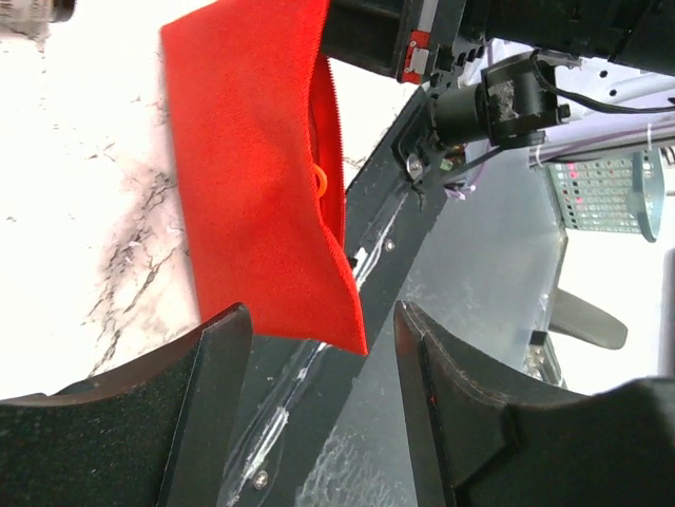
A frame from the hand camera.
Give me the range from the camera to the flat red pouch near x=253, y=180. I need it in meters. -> 0.209
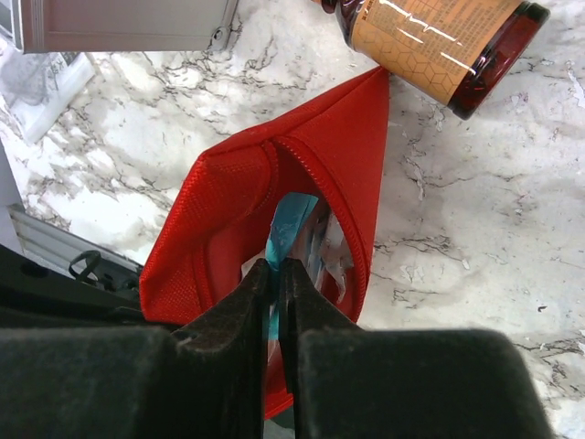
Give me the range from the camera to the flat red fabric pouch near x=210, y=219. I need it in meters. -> 0.111
